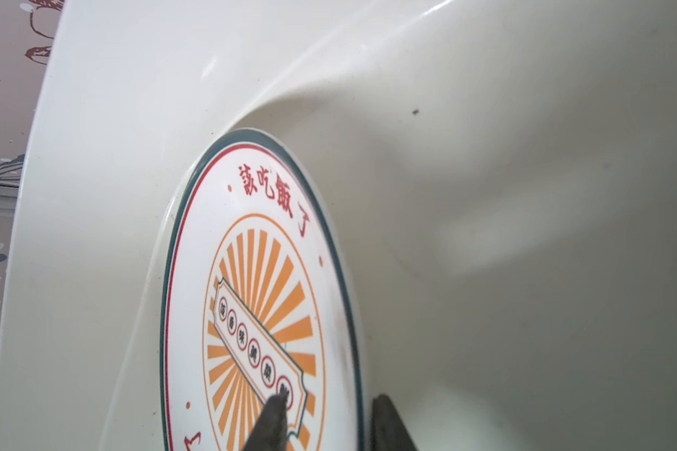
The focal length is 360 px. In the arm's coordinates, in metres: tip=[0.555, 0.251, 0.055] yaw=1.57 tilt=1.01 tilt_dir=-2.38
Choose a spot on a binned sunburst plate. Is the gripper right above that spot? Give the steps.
Binned sunburst plate: at (260, 306)
Going straight down, the gripper lands at: (355, 405)
Offset right in the picture ≈ -0.062 m
Offset up in the picture ≈ 0.022 m
Picture right, in the arm's axes = (cos(yaw), sin(yaw)) = (cos(1.57), sin(1.57)) = (0.001, 1.000)
Picture up, in the arm's axes = (-sin(yaw), cos(yaw)) = (-1.000, 0.001)
Move = offset right · picture right + offset up · picture up = -0.062 · (0.001, 1.000) + 0.022 · (-1.000, 0.001) = (-0.022, -0.062) m
Target = tip + move = (0.555, 0.251) + (-0.022, -0.062) = (0.533, 0.189) m
Length of the move = √((-0.022)² + (-0.062)²) = 0.066 m
Lined up (within 0.02 m)? 0.066 ≥ 0.02, so no
